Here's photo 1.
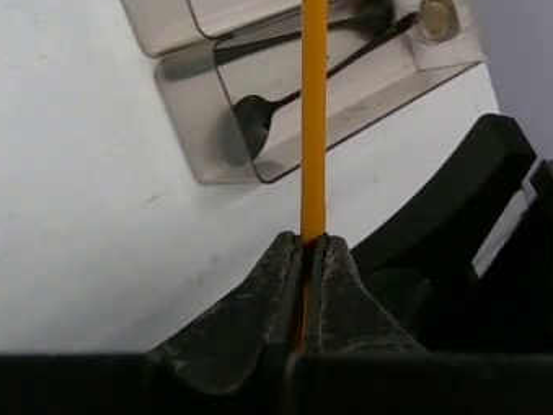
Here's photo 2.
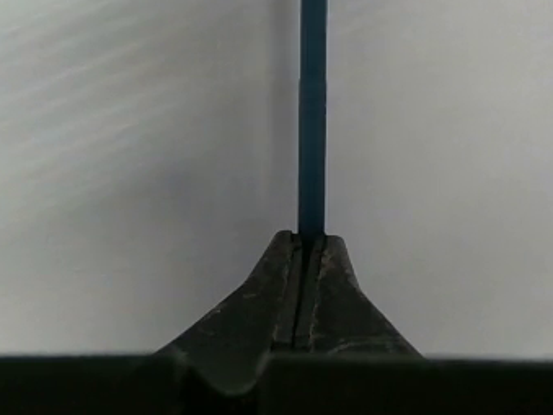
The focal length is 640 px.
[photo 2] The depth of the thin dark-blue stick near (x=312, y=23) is 5.9 inches.
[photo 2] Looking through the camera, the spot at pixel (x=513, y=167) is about 7.0 inches away.
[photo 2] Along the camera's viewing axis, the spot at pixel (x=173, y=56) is 5.9 inches out.
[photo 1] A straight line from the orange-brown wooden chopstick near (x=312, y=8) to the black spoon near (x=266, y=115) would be 10.3 inches long.
